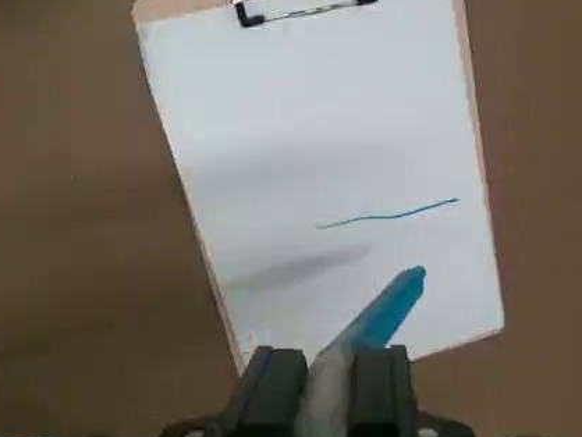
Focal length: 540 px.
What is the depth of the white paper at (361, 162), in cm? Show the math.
Real span ≈ 22.1 cm
Edges: (184, 188), (481, 145)
Span in the image = √((481 − 184)² + (188 − 145)²) = 300 px
Distance = focal length × real span ÷ span in the image = 540 × 22.1 ÷ 300 = 39.8 cm
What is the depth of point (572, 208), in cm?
45.3
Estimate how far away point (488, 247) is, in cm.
43.8
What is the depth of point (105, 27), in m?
0.34
